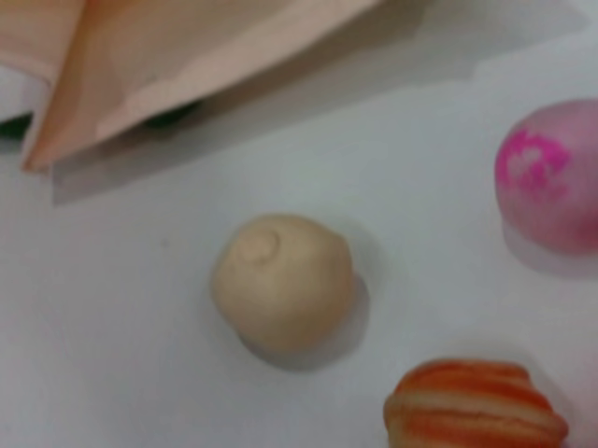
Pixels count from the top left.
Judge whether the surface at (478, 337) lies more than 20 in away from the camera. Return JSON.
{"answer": false}

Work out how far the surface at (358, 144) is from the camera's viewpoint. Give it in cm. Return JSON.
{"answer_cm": 35.0}

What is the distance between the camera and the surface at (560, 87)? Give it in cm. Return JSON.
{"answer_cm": 33.9}

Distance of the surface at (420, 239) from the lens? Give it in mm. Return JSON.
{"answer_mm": 317}

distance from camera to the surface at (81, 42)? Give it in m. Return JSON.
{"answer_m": 0.373}

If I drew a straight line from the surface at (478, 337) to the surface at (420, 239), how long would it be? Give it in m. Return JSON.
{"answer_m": 0.061}

